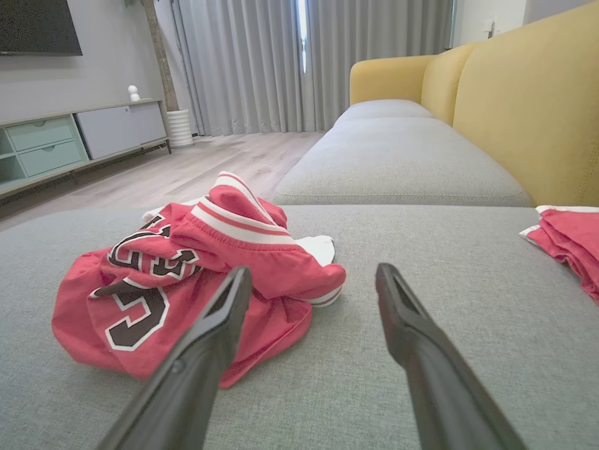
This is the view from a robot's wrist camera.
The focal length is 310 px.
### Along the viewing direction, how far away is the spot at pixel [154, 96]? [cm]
328.8 cm

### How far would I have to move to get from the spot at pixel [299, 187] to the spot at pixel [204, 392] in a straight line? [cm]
63.0 cm

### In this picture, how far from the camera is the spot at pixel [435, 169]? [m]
0.663 m

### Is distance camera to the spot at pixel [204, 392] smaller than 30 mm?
nope

